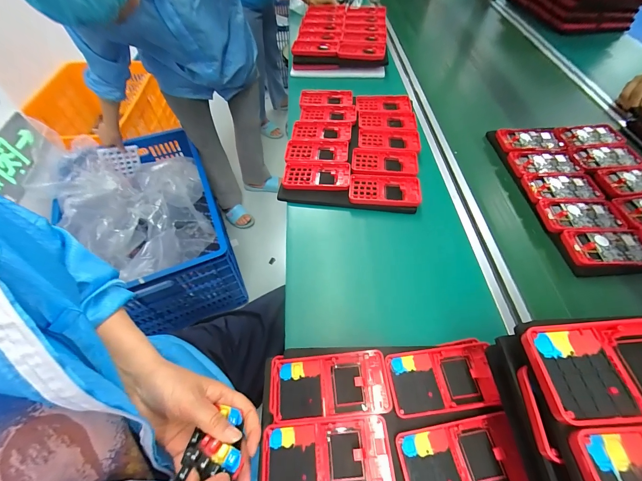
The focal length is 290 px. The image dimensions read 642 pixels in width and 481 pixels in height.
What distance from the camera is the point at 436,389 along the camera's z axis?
307mm

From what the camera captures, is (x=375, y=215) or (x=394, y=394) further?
(x=375, y=215)

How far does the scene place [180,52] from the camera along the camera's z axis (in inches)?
33.49

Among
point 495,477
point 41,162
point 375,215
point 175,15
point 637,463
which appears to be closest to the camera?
point 637,463

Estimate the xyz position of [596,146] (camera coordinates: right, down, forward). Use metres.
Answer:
(0.585, -0.200, 0.609)

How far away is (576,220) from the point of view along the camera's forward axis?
0.488 m

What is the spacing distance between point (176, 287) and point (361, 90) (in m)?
0.833

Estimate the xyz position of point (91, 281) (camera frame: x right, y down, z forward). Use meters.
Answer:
(-0.275, 0.049, 0.349)

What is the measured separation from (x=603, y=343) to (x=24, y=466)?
40.1 cm

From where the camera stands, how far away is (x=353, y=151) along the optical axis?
577mm

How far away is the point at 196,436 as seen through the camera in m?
0.290

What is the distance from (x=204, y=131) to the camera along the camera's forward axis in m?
1.169

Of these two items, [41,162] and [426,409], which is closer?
[426,409]

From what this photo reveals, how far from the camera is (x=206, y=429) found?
281 millimetres

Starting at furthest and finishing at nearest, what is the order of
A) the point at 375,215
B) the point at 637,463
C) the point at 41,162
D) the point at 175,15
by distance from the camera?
the point at 41,162
the point at 175,15
the point at 375,215
the point at 637,463

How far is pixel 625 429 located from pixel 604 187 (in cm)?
53.5

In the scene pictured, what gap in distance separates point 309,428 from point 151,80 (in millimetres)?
1799

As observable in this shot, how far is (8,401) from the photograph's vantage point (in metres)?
0.187

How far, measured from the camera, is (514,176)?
0.568 meters

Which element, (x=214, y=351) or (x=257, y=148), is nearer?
(x=214, y=351)

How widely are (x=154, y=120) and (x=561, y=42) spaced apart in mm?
2035

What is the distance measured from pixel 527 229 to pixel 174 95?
1.178m

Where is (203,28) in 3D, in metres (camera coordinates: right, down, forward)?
(-0.312, -0.562, 0.768)
